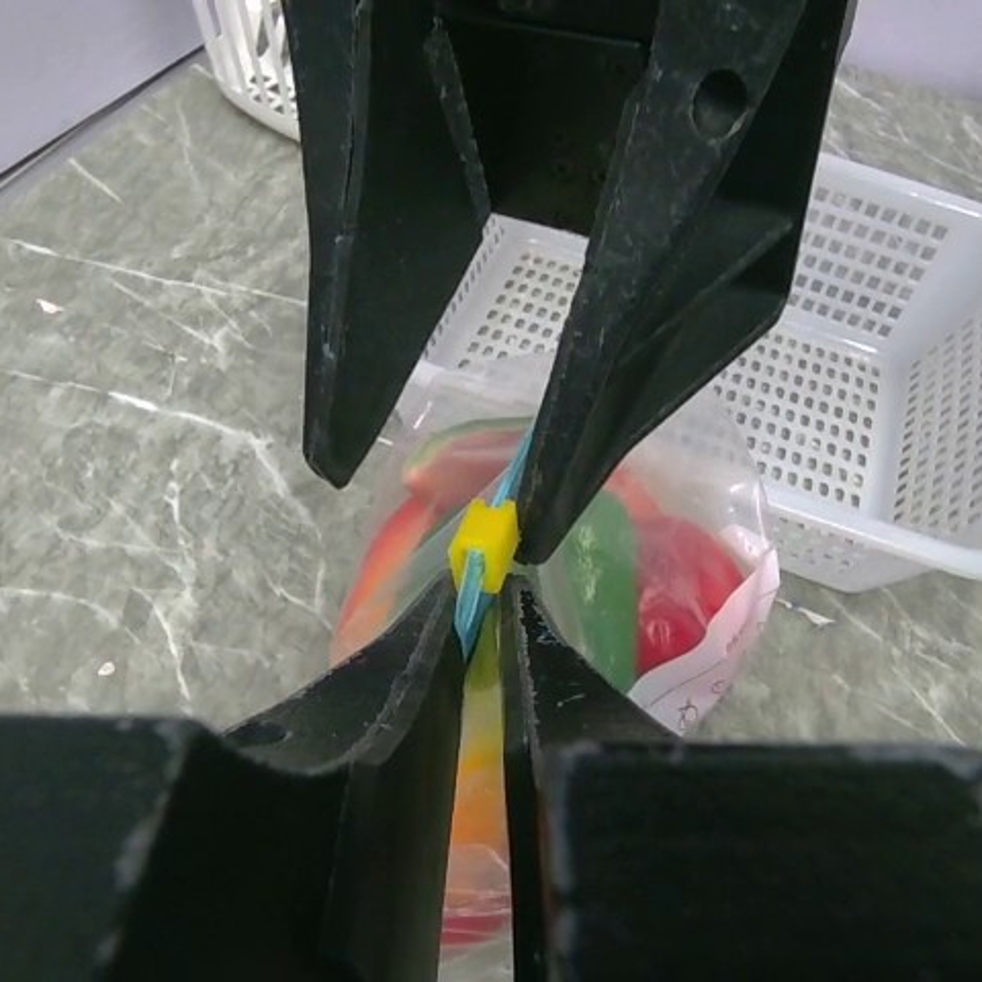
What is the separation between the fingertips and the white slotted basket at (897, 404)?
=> ~17.4 inches
